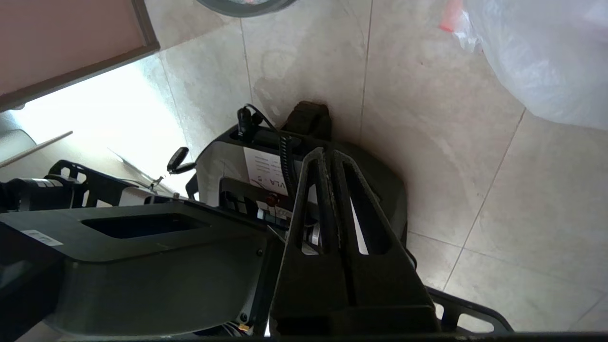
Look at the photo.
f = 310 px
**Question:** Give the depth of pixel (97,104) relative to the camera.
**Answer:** around 120.3 centimeters

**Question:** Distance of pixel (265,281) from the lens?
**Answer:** around 42.3 centimeters

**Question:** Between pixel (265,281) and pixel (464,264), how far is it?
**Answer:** around 62.5 centimeters

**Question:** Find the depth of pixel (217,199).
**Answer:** around 71.1 centimeters

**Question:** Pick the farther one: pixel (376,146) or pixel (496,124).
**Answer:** pixel (376,146)

